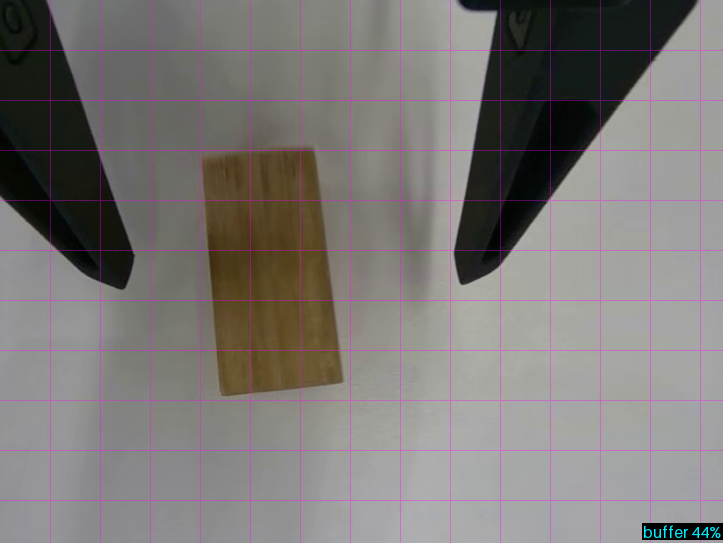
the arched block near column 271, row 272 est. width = 2.7cm
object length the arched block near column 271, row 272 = 5.6cm
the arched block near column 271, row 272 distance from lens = 12.2cm
